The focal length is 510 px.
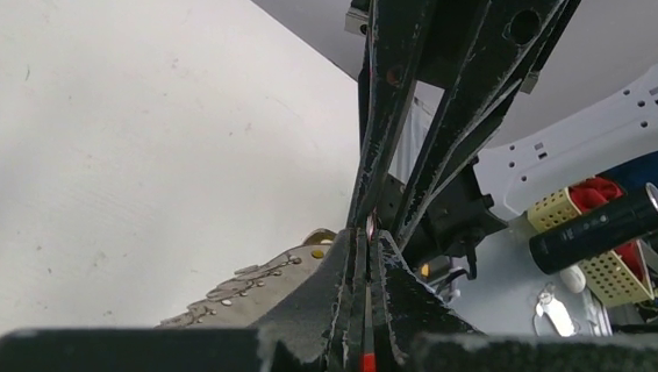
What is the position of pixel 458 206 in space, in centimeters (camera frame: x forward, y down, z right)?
(49.4, 2.0, 12.9)

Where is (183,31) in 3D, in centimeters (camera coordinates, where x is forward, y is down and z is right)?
(54.3, -16.2, -15.2)

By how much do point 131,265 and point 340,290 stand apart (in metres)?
0.329

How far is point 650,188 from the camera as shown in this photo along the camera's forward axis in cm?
70.7

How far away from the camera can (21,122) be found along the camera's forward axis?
38.7 cm

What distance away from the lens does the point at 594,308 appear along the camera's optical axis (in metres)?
0.875

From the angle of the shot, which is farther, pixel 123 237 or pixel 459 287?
pixel 459 287

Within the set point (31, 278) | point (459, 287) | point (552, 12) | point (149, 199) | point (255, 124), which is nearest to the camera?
point (552, 12)

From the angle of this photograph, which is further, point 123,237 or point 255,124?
point 255,124

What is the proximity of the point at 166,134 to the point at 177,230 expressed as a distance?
9.5cm

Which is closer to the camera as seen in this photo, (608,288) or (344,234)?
(344,234)

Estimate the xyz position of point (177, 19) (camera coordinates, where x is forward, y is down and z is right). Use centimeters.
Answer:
(54.5, -17.6, -15.9)

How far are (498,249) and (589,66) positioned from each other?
0.304 meters

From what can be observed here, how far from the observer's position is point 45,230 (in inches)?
14.23

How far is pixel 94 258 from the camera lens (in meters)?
0.373

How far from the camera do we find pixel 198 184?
46.0 cm

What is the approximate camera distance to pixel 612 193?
2.997 ft

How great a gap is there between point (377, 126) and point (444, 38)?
0.033 m

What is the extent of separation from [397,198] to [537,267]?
2.407ft

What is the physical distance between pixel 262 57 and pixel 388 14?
489mm

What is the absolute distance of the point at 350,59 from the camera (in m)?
0.742

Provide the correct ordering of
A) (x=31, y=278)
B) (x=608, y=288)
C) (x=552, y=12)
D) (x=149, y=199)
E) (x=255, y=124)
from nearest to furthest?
1. (x=552, y=12)
2. (x=31, y=278)
3. (x=149, y=199)
4. (x=255, y=124)
5. (x=608, y=288)

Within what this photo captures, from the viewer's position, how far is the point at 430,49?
0.487 feet
